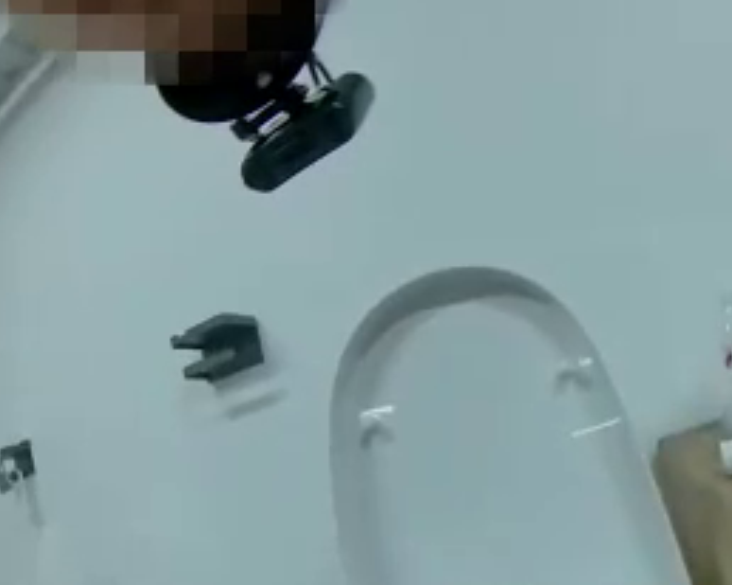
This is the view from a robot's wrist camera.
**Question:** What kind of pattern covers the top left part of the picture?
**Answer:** Blocky, pixelated squares.

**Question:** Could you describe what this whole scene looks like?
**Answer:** A pale, bluish-white surface holds a few scattered items, including a small dark grey piece with two prongs and a clear, curved object with a rounded end. A black device reaches in from the top, next to a pixelated patch. Part of something brown shows at the right edge.

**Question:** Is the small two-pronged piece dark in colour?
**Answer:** Yes, it's dark grey.

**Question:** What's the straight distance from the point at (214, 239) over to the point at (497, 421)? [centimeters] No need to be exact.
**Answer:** approx. 84 cm

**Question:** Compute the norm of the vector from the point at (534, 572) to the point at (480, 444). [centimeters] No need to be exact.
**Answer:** approx. 17 cm

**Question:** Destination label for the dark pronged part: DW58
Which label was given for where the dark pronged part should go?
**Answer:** DW58

